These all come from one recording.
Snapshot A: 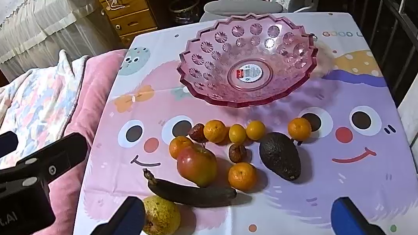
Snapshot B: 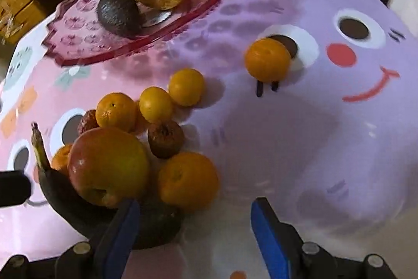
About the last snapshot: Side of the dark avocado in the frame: left.
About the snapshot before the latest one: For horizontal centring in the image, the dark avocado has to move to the left.
